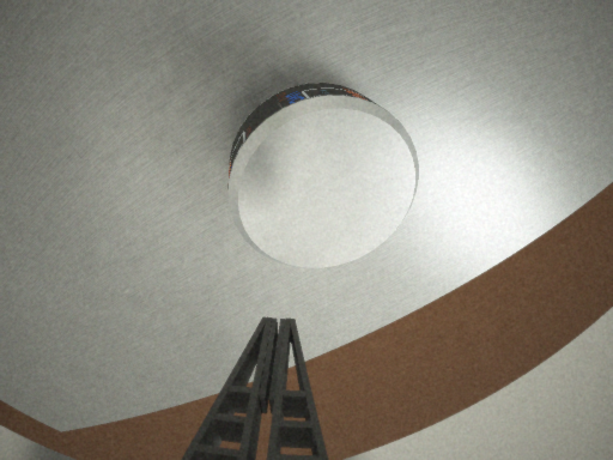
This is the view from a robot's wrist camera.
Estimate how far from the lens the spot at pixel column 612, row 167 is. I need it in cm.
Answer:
Approximately 20.9cm.
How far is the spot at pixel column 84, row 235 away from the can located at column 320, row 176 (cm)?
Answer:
Approximately 14.0cm.
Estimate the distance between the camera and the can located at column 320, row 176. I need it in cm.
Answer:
Approximately 12.4cm.
